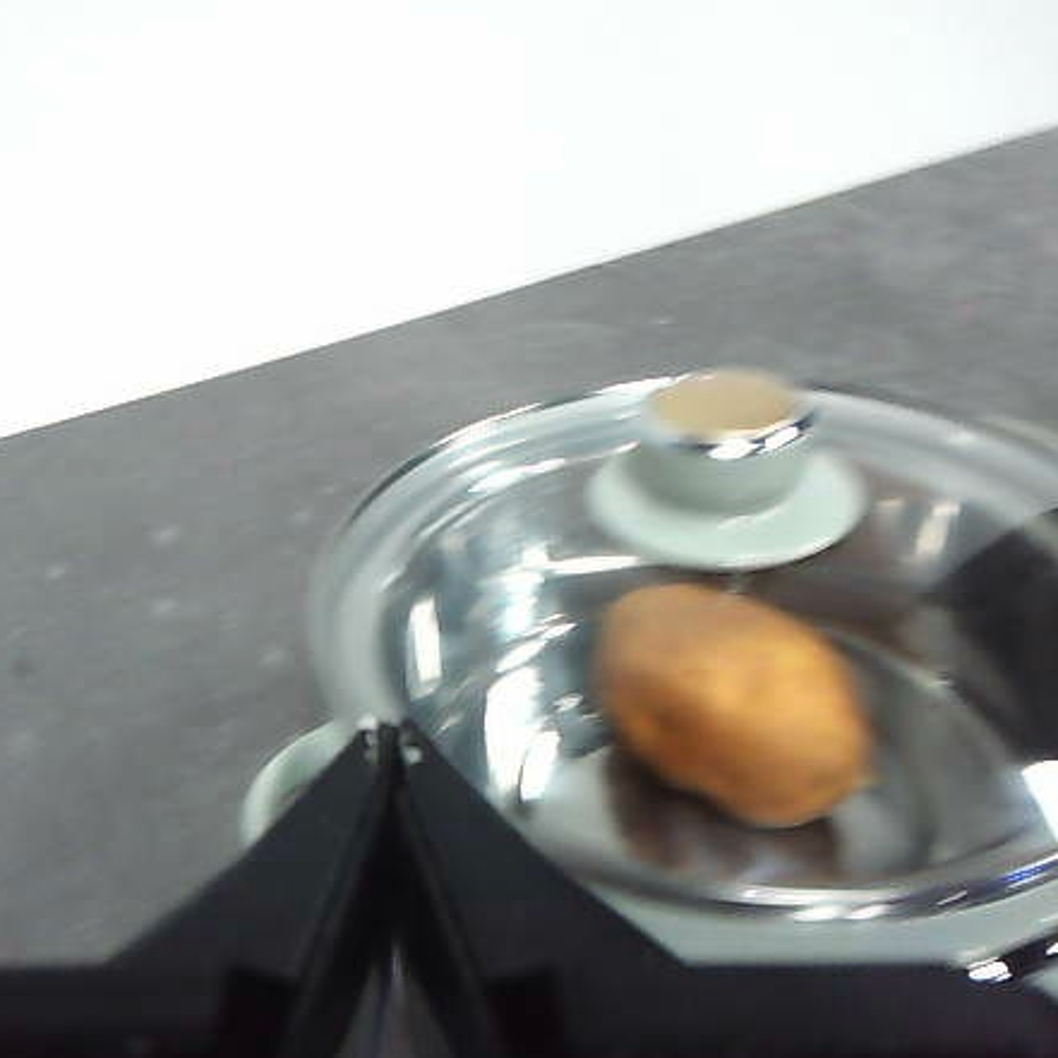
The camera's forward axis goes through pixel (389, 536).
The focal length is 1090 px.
Determine the 3D coordinates of the lid in the camera frame, defined as x forward, y left, z up, and express them in centimeters.
(36.8, -18.8, -0.4)
Give the potato's coordinates in the camera frame, in centimeters, with axes x forward, y left, z up.
(33.6, -10.3, -4.8)
